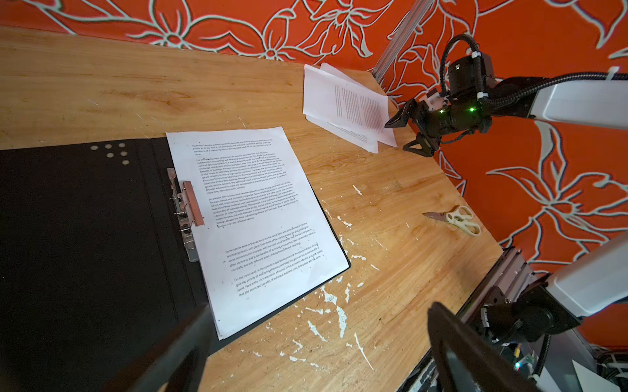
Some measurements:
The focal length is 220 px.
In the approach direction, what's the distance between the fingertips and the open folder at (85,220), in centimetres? 16.2 centimetres
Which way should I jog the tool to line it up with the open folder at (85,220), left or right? Left
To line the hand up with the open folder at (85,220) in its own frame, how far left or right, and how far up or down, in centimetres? 27.9 centimetres to the left / 6.4 centimetres down
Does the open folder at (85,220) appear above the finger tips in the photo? Yes
